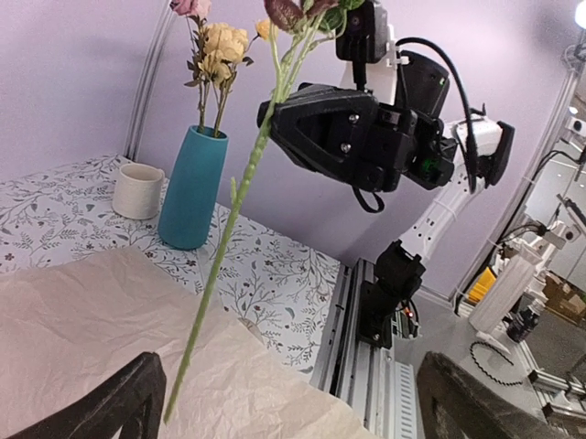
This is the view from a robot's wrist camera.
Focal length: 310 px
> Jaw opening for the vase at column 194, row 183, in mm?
~83mm
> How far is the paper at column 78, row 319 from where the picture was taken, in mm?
~318mm
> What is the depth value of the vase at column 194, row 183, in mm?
~494mm
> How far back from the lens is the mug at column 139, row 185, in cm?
~53.8cm
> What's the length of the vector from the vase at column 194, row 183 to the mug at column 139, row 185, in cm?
~13.3cm
